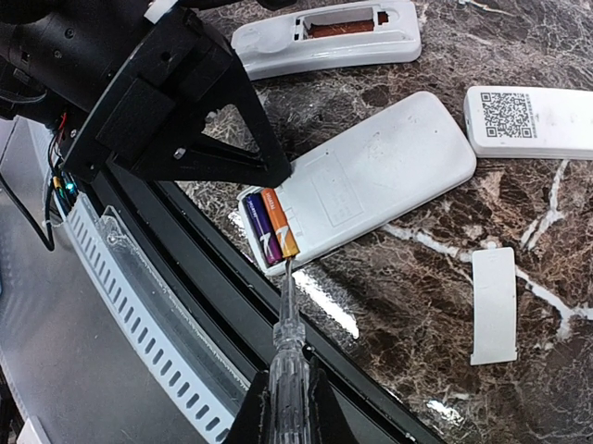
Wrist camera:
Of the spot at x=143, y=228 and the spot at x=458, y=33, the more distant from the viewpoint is the spot at x=143, y=228.
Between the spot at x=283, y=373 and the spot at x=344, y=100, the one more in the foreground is the spot at x=283, y=373.
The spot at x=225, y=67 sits 93 mm from the camera.
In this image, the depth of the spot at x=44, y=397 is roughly 287 mm.
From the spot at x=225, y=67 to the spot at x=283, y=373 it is 96 mm.
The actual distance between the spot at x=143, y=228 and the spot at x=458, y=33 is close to 270 mm.
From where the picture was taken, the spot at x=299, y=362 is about 90 mm away.
